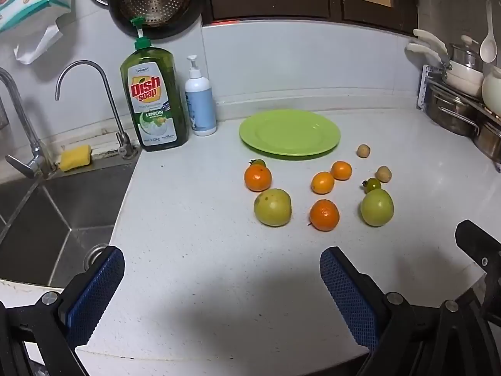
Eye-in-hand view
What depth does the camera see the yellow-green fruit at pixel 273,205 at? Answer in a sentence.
From the lens, the yellow-green fruit at pixel 273,205 is about 28.7 centimeters away.
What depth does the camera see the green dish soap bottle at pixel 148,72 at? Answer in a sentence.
From the lens, the green dish soap bottle at pixel 148,72 is about 41.1 centimeters away.
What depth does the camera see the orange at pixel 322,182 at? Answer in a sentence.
From the lens, the orange at pixel 322,182 is about 33.2 centimeters away.
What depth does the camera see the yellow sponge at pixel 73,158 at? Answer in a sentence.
From the lens, the yellow sponge at pixel 73,158 is about 54.0 centimeters away.
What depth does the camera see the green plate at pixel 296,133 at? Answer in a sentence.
From the lens, the green plate at pixel 296,133 is about 49.8 centimeters away.
